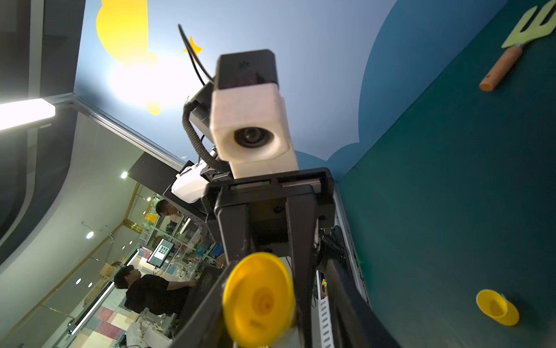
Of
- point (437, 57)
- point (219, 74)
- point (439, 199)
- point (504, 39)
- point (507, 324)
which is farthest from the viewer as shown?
point (437, 57)

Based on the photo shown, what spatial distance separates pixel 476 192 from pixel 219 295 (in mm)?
408

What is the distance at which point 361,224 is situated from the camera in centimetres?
48.9

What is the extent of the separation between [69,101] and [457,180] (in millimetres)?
1111

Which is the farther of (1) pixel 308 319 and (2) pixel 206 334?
(1) pixel 308 319

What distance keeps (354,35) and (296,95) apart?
20.7 centimetres

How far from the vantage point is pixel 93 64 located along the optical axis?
624mm

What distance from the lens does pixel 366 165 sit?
1.943 ft

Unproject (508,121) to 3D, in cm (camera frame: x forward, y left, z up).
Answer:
(31.7, -37.8, 6.2)

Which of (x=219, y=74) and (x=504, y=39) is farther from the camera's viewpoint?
(x=504, y=39)

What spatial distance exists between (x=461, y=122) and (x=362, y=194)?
25.6 centimetres

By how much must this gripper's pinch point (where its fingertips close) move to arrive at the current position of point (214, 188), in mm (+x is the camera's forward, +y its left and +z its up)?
(59, 55, 32)

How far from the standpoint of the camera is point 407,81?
53.7cm

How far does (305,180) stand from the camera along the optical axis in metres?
0.146

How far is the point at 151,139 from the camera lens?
71.7 cm

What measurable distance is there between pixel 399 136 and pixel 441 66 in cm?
19.5

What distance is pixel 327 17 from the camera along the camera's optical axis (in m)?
0.505

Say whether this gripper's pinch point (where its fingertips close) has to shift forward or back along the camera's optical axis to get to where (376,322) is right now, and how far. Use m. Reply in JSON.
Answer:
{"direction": "back", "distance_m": 0.031}

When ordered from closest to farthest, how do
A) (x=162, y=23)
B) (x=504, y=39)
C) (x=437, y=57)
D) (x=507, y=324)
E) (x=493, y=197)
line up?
(x=507, y=324) < (x=493, y=197) < (x=504, y=39) < (x=437, y=57) < (x=162, y=23)

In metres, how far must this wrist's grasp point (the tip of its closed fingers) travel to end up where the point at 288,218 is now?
0.039

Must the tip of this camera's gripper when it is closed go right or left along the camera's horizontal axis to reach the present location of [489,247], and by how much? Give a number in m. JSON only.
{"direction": "right", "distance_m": 0.281}

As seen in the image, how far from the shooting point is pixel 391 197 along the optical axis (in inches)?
17.77

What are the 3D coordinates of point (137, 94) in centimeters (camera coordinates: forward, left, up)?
(64.8, 46.9, 21.2)

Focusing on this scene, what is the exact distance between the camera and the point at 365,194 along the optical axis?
0.532 meters

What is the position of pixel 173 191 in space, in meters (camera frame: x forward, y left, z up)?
(0.334, 0.180, -0.045)

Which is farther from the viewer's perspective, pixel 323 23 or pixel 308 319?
pixel 323 23

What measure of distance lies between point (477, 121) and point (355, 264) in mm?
356
